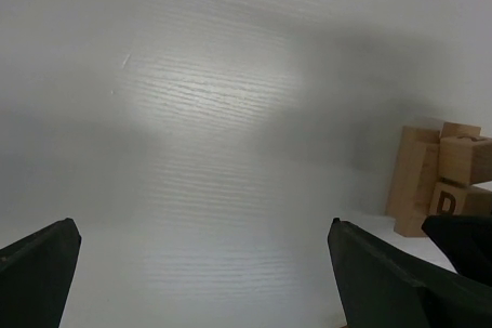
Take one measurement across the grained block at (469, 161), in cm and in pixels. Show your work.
True size: about 3.5 cm
Endpoints: (468, 185), (472, 137)
Apparent size = sqrt((472 - 468)^2 + (185 - 137)^2) = 48 px
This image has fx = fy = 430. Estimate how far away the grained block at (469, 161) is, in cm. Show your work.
Distance from the camera = focal length * true size / apparent size = 430 * 3.5 / 48 = 31.4 cm
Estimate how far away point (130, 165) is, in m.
0.275
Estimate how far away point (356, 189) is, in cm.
33.7
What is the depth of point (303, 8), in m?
0.287
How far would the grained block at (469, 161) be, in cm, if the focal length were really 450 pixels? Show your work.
Distance from the camera = focal length * true size / apparent size = 450 * 3.5 / 48 = 32.8 cm
